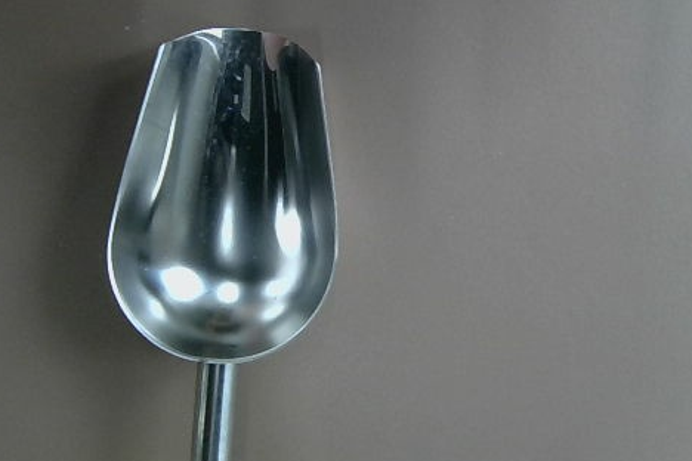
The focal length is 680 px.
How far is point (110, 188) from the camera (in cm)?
32.8
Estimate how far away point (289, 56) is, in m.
0.31
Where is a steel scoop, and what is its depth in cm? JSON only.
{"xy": [224, 226], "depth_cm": 30.4}
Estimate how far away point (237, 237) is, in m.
0.30
